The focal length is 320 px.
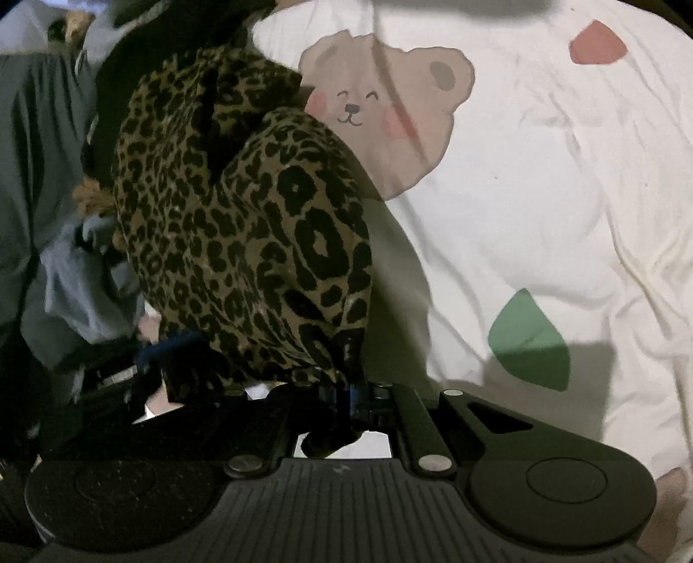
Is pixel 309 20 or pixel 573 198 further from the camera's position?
pixel 309 20

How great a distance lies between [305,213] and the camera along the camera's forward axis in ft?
0.531

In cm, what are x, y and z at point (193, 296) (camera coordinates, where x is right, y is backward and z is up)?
(-11.7, -24.3, -0.3)

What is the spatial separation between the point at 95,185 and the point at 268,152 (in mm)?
351

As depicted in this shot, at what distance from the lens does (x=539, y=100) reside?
18.1 cm

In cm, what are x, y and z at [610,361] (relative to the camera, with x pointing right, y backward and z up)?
(18.1, -15.6, -4.6)

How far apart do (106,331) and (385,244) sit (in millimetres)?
413

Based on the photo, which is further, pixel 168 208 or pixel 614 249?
pixel 168 208

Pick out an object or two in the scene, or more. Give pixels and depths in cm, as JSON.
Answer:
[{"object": "sheet", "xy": [542, 195], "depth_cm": 19.1}]

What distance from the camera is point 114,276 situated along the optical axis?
0.385 m

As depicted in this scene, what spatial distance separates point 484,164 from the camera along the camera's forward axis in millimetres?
211

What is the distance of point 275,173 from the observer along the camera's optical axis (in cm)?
17.6

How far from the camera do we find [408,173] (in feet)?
0.780

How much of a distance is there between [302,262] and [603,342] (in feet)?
0.660

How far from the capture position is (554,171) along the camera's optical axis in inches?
7.29

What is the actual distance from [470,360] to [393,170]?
156 millimetres

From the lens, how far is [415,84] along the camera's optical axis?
225mm
